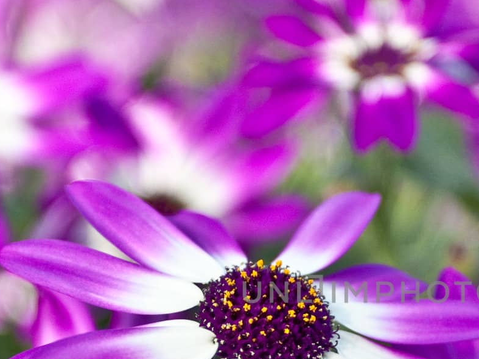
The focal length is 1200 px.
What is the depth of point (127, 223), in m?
0.12
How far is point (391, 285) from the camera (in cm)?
12.7
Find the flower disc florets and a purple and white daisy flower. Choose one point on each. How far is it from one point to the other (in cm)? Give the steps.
Flower disc florets: pixel (268, 318), depth ≈ 11.8 cm
Purple and white daisy flower: pixel (257, 357), depth ≈ 11.6 cm
Offset in the image plane ≈ 0.4 cm
Depth offset = 11.8 - 11.6 = 0.2 cm
Distance = √(offset in the image plane² + depth offset²) = √(0.4² + 0.2²) = 0.4 cm
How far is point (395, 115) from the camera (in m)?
0.15
